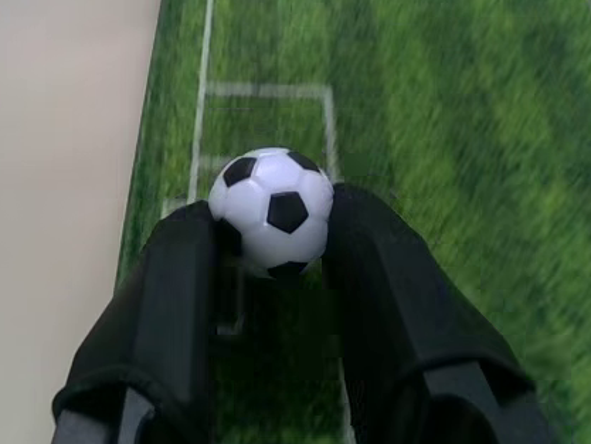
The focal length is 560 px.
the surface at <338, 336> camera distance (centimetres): 10.4
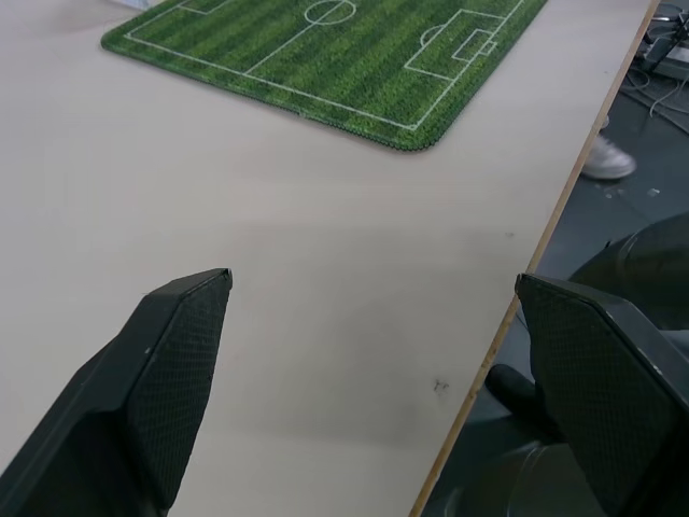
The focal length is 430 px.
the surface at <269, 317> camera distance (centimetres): 13.9
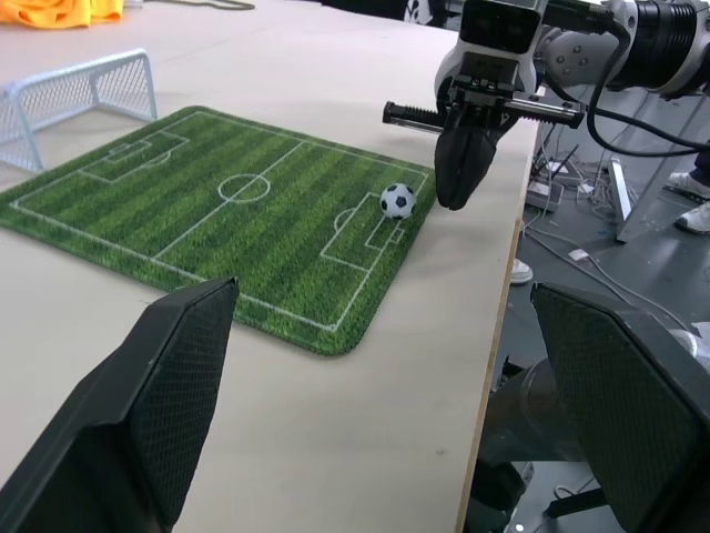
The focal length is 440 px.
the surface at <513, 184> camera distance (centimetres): 33.3
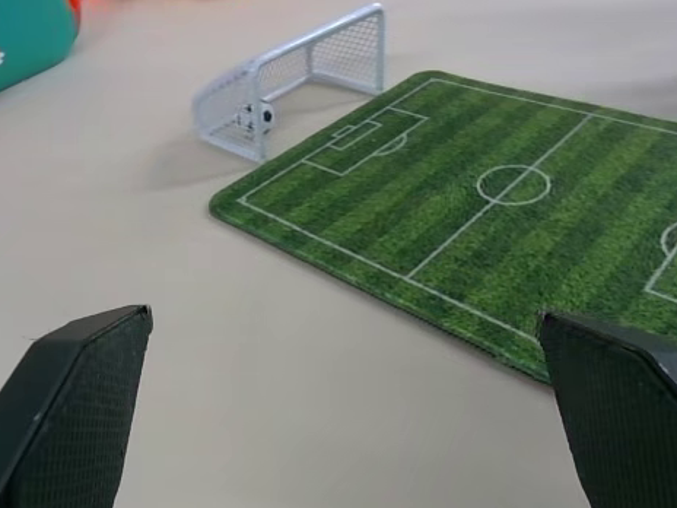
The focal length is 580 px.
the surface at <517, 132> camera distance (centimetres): 31.7
